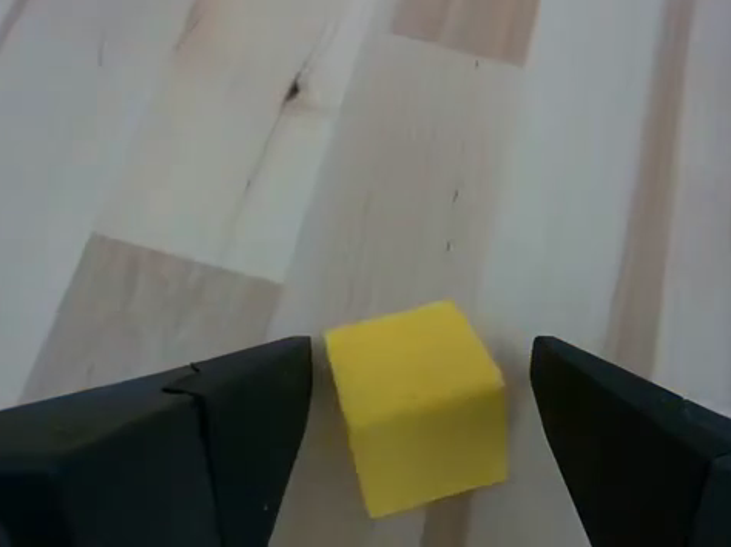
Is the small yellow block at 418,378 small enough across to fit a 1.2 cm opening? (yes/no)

no

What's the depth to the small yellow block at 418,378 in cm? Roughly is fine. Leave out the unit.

9

